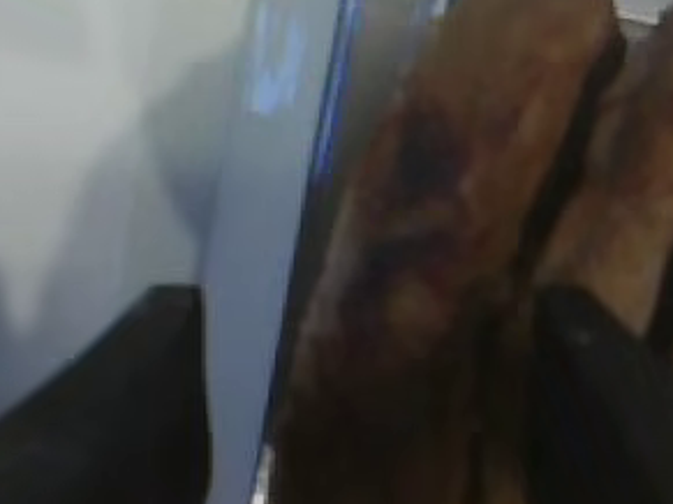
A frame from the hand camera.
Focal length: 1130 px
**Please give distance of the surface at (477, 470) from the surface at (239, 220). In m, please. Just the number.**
0.059

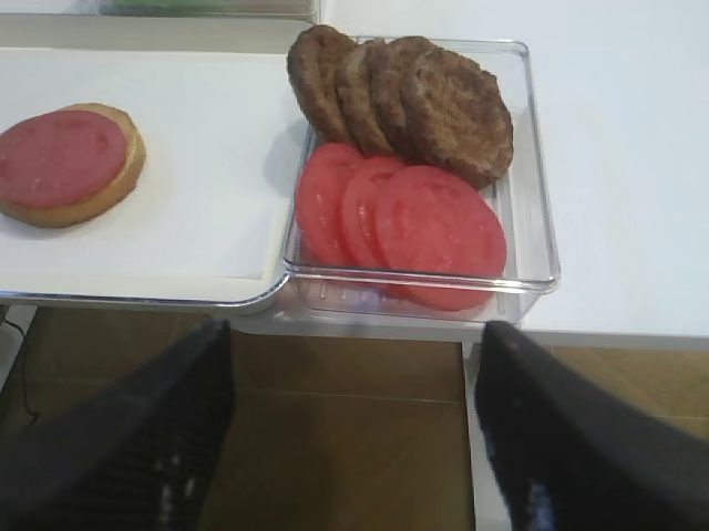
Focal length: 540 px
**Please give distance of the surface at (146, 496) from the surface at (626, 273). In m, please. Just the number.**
0.301

